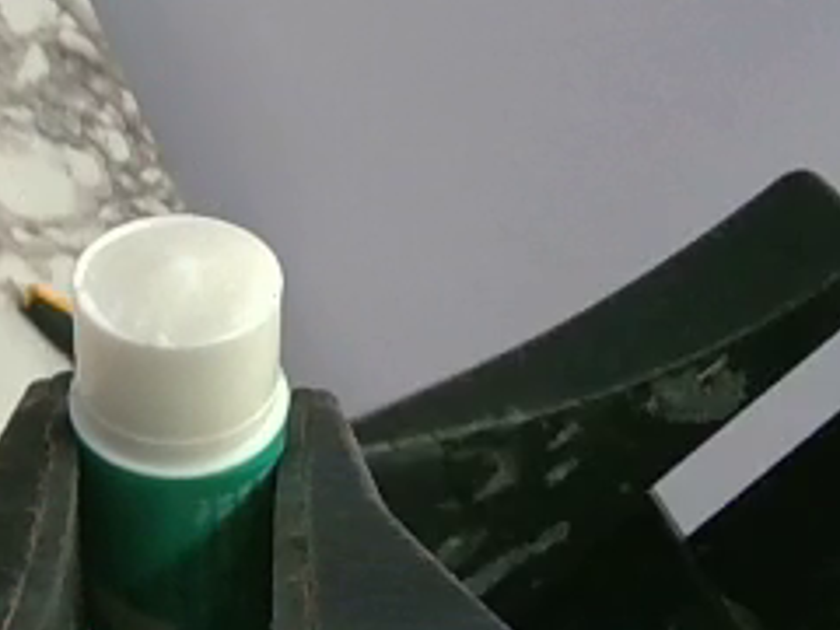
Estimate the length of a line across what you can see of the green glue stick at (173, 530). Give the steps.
True size ≈ 1.4 cm
Edges: (82, 530), (271, 530)
Apparent size = 271 − 82 = 189 px
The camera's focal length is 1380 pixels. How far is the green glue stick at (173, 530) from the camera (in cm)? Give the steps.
Depth = focal length × true size ÷ apparent size = 1380 × 1.4 ÷ 189 = 10.2 cm
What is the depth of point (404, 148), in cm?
81.9
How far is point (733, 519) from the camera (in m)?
0.207
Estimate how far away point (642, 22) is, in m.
0.750
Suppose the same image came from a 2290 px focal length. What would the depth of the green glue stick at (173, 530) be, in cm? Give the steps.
Depth = focal length × true size ÷ apparent size = 2290 × 1.4 ÷ 189 = 17.0 cm
